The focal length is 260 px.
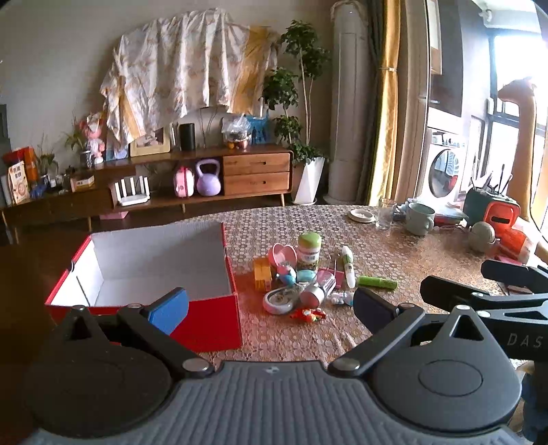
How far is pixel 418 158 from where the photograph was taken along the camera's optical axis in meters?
1.701

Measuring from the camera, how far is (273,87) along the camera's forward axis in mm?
1697

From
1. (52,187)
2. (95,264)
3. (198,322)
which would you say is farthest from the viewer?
(52,187)

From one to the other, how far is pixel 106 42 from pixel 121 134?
834 millimetres

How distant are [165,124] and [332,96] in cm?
133.5

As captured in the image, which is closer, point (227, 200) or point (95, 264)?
point (95, 264)

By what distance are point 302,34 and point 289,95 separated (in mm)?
500

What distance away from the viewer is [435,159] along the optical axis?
6.085ft

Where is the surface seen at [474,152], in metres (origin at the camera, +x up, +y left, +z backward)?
(0.850, -2.305, -2.130)

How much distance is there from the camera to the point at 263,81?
1.745 meters

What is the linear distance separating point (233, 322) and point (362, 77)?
1.968 m

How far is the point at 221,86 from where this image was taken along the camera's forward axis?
163.6cm

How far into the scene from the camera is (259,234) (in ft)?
2.172

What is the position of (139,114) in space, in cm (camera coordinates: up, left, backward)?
(84.9, 98.6, -161.1)

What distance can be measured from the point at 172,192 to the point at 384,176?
164.9cm

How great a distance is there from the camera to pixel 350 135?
185.7 cm

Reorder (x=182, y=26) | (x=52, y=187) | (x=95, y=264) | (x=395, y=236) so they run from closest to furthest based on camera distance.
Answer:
1. (x=95, y=264)
2. (x=395, y=236)
3. (x=182, y=26)
4. (x=52, y=187)

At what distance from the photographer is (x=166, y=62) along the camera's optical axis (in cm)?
149.1

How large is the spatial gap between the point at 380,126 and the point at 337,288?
160.0 centimetres

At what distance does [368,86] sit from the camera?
5.425 ft

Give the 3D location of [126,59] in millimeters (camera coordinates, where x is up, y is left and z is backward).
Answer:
(1256, 1072, -1374)

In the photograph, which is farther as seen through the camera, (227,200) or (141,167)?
(227,200)

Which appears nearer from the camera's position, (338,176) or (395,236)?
(395,236)
